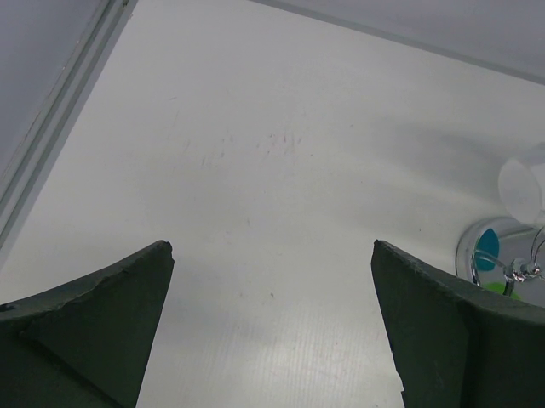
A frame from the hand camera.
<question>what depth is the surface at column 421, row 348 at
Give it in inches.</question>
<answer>About 4 in.</answer>
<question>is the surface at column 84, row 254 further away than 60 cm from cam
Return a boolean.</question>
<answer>False</answer>
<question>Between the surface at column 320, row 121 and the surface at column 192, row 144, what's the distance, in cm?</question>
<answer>approx 18 cm</answer>
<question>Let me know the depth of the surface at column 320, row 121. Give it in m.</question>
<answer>0.46 m or so.</answer>
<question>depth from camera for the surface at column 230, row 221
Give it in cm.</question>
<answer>40 cm, roughly.</answer>
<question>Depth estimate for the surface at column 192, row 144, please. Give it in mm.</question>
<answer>The depth is 428 mm.</answer>
